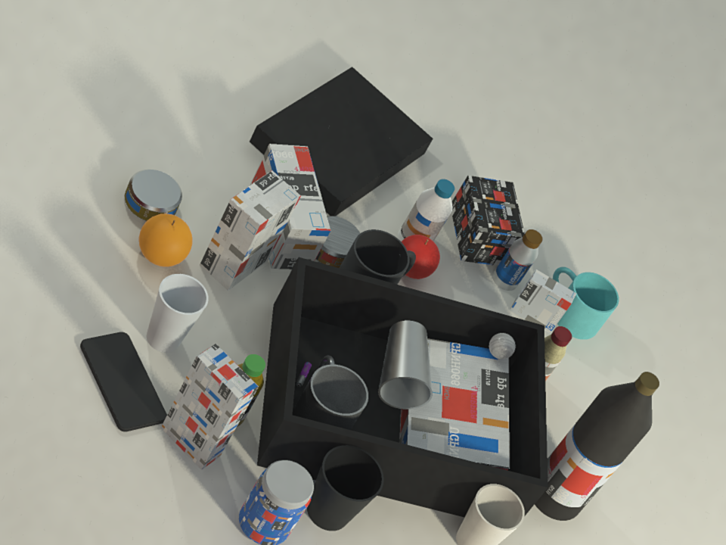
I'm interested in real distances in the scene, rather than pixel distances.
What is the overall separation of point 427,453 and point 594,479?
0.861 ft

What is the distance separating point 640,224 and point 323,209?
0.68m

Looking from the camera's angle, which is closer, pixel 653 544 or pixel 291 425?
pixel 291 425

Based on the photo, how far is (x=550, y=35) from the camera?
3.48 metres

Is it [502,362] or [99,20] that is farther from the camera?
[99,20]

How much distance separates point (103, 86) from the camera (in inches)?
117.32

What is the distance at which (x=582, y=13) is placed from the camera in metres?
3.56

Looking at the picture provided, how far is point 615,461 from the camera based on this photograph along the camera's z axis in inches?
104.11

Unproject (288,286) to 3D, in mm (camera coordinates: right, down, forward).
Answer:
(-111, 21, 2750)

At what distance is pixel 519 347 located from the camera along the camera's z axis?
2855mm

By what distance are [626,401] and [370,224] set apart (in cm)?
61.1

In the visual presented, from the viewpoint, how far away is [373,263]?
114.09 inches

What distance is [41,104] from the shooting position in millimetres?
2908

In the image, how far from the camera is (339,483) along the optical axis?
8.605 ft

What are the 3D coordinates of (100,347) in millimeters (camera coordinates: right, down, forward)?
(-378, 107, 2647)

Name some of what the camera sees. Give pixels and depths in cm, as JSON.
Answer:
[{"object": "bottle", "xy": [429, 212], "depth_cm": 292.6}]

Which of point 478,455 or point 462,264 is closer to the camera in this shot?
point 478,455

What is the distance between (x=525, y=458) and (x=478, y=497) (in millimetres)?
125
